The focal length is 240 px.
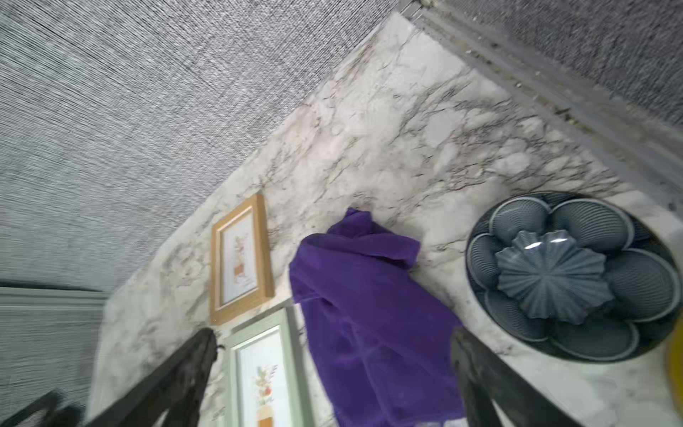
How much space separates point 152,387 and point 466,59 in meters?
0.436

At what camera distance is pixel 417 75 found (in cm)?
37.7

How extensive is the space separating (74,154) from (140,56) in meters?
0.236

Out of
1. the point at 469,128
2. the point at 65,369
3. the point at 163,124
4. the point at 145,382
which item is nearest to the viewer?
the point at 145,382

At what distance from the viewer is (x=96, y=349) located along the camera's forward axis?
69.8 centimetres

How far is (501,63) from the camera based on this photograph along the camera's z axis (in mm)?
309

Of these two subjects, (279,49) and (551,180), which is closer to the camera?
(551,180)

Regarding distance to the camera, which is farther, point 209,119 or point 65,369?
point 65,369

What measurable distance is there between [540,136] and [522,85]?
7.1cm

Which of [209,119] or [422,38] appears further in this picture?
[209,119]

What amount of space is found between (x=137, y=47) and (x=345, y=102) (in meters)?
0.346

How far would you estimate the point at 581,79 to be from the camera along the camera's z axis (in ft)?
0.853

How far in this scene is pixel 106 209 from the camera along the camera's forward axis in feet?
1.827

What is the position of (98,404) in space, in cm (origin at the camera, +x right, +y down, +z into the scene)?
(-60.6, 47.1, 61.7)

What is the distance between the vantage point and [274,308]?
391mm

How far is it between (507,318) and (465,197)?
0.133 meters

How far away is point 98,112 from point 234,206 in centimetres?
27.4

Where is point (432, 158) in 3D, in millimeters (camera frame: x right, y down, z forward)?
(132, -63, 320)

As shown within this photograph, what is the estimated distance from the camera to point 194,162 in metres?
0.544

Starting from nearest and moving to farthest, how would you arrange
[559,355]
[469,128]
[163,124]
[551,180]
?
[559,355] → [551,180] → [469,128] → [163,124]

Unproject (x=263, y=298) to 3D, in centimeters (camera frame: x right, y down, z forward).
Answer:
(-11.3, 13.5, 38.9)

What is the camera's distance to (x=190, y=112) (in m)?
0.471

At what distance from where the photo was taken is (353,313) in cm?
25.3
